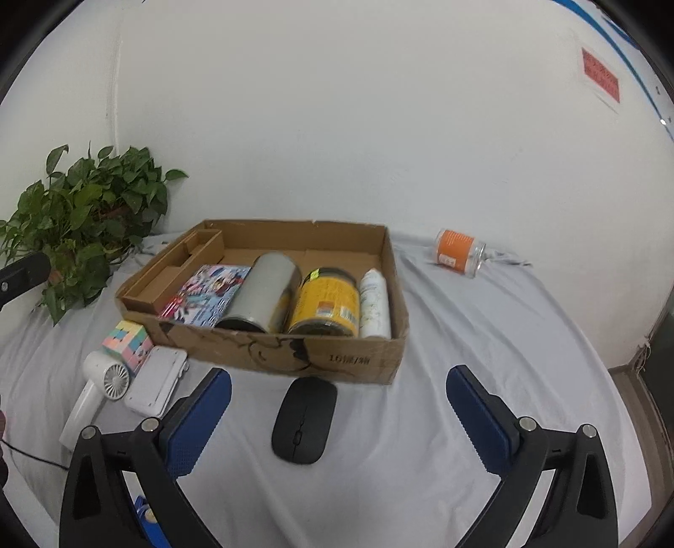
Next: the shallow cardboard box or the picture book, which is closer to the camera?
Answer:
The nearer one is the shallow cardboard box.
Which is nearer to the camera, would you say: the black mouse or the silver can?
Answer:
The black mouse, by the look of it.
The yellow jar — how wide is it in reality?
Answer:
Roughly 6.8 centimeters.
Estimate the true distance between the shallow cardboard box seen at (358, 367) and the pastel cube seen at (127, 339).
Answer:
About 30.1 centimeters, straight-line.
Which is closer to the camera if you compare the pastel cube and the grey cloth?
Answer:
The pastel cube sits closer.
